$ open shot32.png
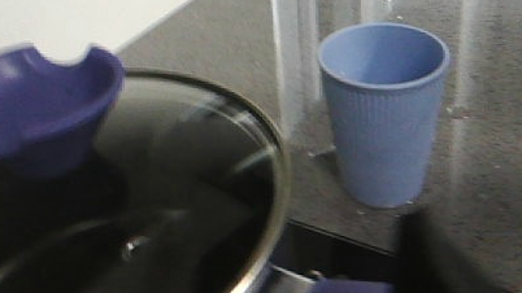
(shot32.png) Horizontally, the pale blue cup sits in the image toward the right.
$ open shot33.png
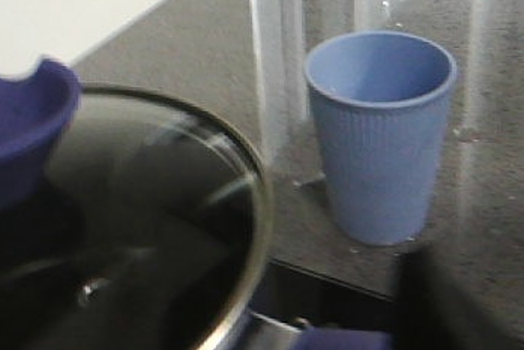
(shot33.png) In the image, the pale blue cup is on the right.
